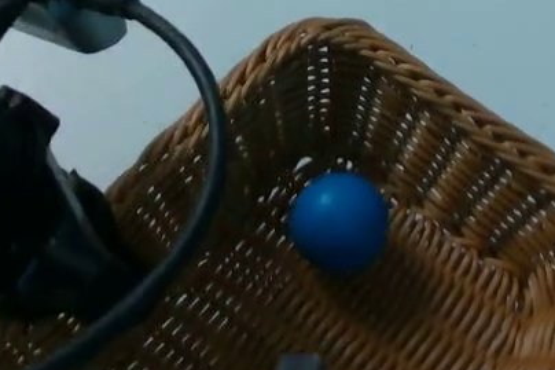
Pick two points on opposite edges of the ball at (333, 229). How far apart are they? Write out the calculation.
True span ≈ 4.9 cm
Edges: (307, 259), (372, 186)
Span in the image = √((372 - 307)² + (259 - 186)²) = 98 px
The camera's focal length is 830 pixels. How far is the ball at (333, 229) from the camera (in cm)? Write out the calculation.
Distance = focal length × true span / span in the image = 830 × 4.9 / 98 = 41.5 cm
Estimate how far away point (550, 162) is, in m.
0.373
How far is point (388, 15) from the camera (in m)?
0.518
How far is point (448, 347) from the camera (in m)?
0.435
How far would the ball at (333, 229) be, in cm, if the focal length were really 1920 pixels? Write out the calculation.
Distance = focal length × true span / span in the image = 1920 × 4.9 / 98 = 96.0 cm
